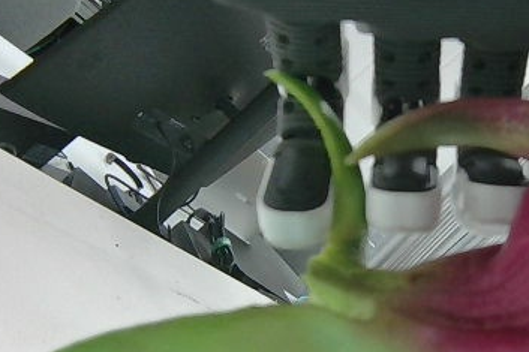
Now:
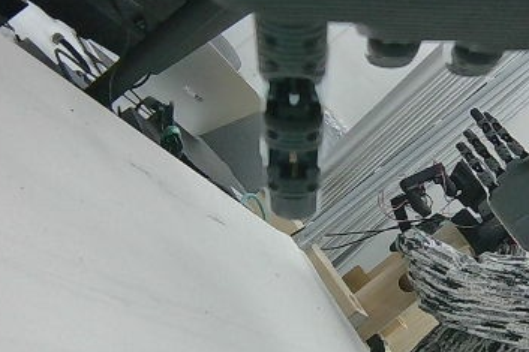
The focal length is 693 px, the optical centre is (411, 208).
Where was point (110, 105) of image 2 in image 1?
[158, 226]
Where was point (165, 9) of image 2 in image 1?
[210, 127]
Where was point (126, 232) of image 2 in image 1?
out of view
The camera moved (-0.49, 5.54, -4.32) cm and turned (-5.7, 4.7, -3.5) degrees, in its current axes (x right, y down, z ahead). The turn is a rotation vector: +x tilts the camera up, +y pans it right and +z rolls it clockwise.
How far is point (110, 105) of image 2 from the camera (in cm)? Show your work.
Same point in image 1: (158, 226)
Lens distortion: small
Corrected for the turn = (158, 226) rotated by (5.7, -4.7, 3.5) degrees = (92, 139)
Disparity in y = 139 - 105 = 34 px
Pixels from centre = 139 - 208 = -69 px
Depth = (focal length * move down - pixels from centre * move ahead) / disparity = (693 * 5.54 - (-69) * (-4.32)) / 34 = (3839.22 - 298.08) / 34 = 3541.14 / 34 = 104.2 cm
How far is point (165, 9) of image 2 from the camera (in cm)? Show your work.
Same point in image 1: (210, 127)
Lens distortion: small
Corrected for the turn = (210, 127) rotated by (5.7, -4.7, 3.5) degrees = (150, 38)
Disparity in y = 38 - 9 = 29 px
Pixels from centre = 38 - 208 = -170 px
Depth = (focal length * move down - pixels from centre * move ahead) / disparity = (693 * 5.54 - (-170) * (-4.32)) / 29 = (3839.22 - 734.4) / 29 = 3104.82 / 29 = 107.1 cm
